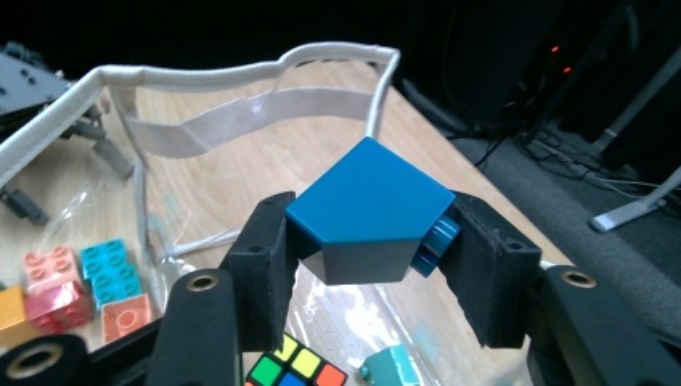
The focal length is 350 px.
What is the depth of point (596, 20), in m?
1.51
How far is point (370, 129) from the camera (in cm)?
18.3
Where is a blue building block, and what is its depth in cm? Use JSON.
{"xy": [371, 227], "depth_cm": 8.4}
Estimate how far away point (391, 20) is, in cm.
150.5
